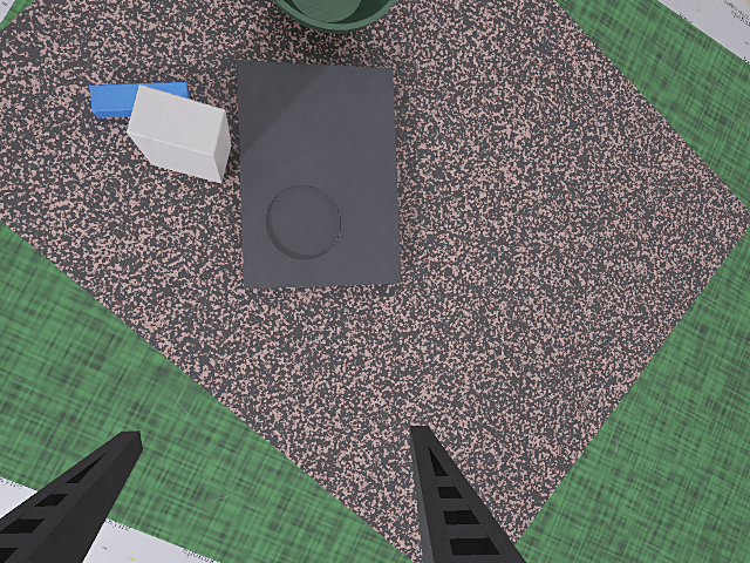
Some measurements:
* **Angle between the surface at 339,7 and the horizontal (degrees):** 0
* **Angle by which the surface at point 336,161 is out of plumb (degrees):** 90
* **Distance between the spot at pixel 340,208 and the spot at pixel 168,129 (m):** 0.130
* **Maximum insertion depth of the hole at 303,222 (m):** 0.003
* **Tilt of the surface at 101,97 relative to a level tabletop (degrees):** 0
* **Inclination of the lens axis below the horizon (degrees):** 78
